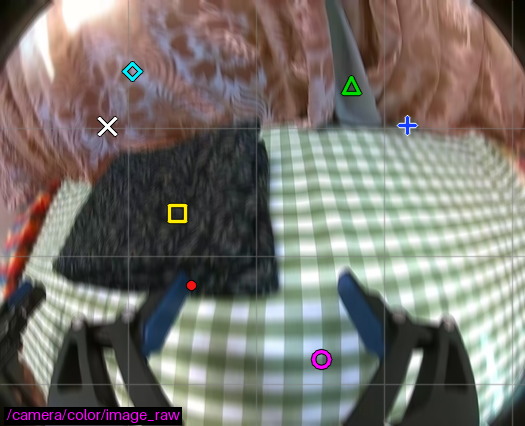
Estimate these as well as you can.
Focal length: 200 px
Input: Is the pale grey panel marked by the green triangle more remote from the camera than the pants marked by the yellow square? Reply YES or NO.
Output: YES.
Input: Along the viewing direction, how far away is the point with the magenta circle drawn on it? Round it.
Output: 5 inches.
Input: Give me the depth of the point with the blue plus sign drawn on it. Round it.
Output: 10 inches.
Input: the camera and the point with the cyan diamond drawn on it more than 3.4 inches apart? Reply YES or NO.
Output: YES.
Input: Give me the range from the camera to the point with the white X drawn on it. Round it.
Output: 12 inches.
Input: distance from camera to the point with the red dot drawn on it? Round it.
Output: 6 inches.
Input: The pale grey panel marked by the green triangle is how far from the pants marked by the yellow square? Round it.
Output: 11 inches.
